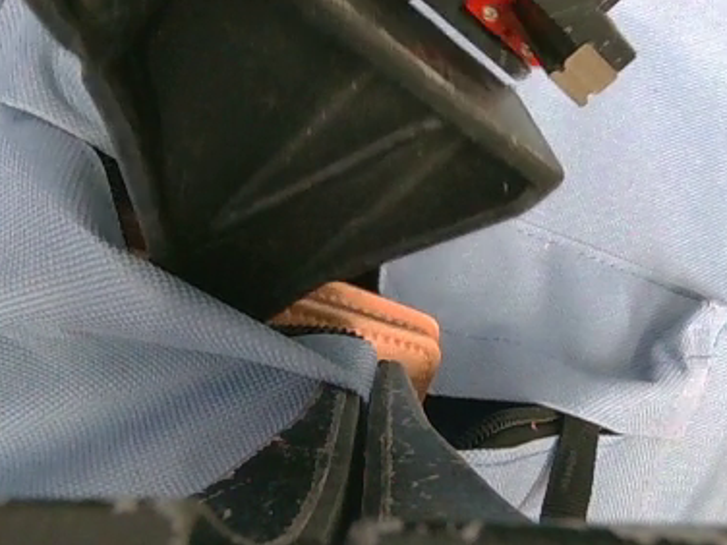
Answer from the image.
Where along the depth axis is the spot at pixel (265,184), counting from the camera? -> 11.7 cm.
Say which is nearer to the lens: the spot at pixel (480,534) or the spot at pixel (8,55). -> The spot at pixel (480,534).
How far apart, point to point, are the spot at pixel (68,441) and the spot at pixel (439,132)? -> 9.0 cm.
